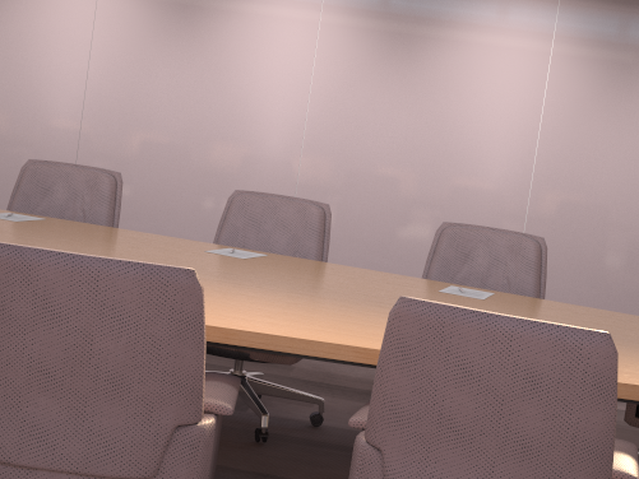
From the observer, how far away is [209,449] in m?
2.55

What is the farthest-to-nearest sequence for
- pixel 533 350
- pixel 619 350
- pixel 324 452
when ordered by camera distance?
pixel 324 452
pixel 619 350
pixel 533 350

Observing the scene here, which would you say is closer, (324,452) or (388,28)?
(324,452)

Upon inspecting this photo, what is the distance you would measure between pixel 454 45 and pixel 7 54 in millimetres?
3104

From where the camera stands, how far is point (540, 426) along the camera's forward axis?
2.35 metres

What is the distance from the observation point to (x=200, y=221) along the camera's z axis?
25.6 feet

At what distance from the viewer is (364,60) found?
7.56 meters

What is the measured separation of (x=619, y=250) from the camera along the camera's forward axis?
7.45 metres

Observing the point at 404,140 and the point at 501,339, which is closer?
the point at 501,339

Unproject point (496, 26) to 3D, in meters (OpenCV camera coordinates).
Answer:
(1.17, -1.42, 7.43)

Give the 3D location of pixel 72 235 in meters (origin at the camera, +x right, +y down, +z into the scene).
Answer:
(-0.93, -0.02, 4.25)

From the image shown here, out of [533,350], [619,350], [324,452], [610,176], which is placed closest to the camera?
[533,350]

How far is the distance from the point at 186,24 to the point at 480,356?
575 cm

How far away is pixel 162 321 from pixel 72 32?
19.1ft

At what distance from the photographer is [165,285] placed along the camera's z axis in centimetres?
237

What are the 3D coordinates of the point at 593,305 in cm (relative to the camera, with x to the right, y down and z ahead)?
(182, 43, 750)

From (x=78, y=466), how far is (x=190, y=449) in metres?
0.24

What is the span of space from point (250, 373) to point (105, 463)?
2.58 meters

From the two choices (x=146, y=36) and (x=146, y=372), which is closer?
(x=146, y=372)

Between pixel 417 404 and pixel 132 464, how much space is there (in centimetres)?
62

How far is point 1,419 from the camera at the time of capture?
2434 mm

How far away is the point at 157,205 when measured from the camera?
25.7ft

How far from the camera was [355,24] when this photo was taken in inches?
297
